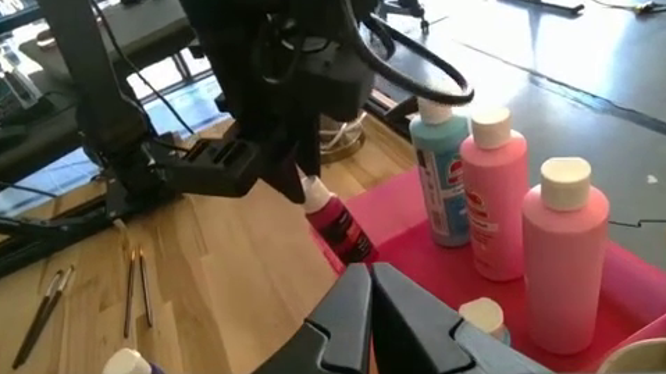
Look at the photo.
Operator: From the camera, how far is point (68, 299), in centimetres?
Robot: 56 cm
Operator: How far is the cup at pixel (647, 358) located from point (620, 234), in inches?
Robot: 56 in
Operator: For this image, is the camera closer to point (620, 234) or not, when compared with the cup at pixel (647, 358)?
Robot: no
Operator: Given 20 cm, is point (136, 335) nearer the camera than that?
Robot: no
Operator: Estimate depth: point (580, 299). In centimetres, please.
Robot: 30 cm
